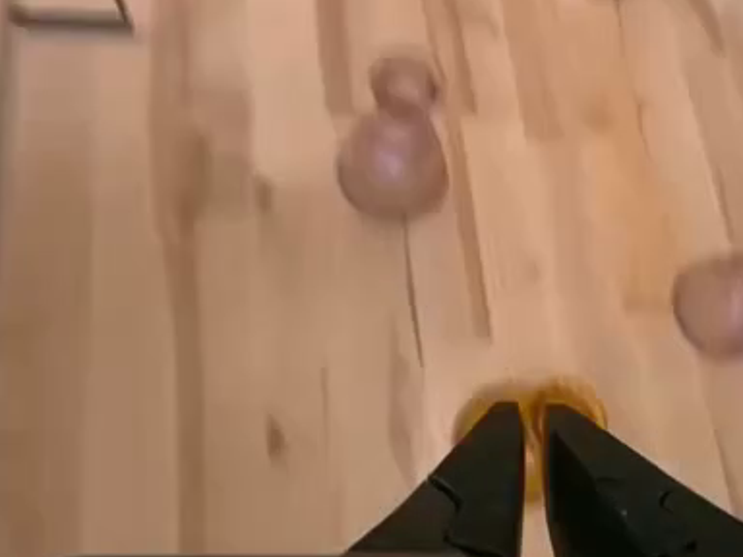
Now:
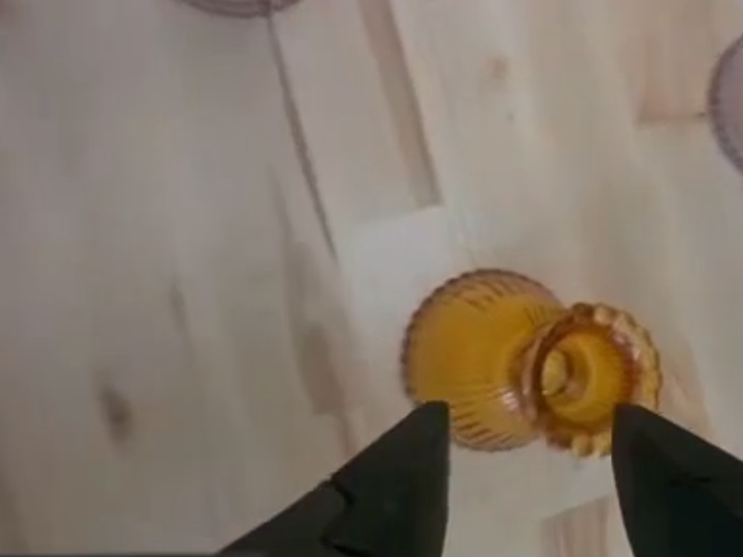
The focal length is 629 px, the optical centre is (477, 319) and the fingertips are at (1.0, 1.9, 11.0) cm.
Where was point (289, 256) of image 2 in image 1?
[394, 362]
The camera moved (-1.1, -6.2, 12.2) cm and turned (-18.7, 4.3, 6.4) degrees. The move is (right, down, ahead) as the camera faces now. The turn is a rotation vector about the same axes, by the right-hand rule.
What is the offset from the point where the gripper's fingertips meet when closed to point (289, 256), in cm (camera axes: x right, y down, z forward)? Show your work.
Same point in image 1: (394, 362)
Lens distortion: small
Without the rotation = (394, 362) rotated by (18.7, -4.3, -6.4) degrees = (336, 165)
Disparity in y = 165 − 256 = -91 px
Pixels from centre = 165 − 319 = -154 px
Depth = (focal length × move down − pixels from centre × move ahead) / disparity = (629 × (-6.2) − (-154) × 12.2) / (-91) = (-3899.8 − (-1878.8)) / (-91) = -2021 / (-91) = 22.2 cm
Right of the camera = (x − centre x) × depth / focal length = (289 − 477) × 22.2 / 629 = -6.6 cm
Down from the camera = (y − centre y) × depth / focal length = (256 − 319) × 22.2 / 629 = -2.2 cm
From the fingertips = (right, down, depth) − fingertips = (-6.6, -2.2, 22.2) − (1.0, 1.9, 11.0) = (-7.6, -4.1, 11.2) cm
Between the fingers? no
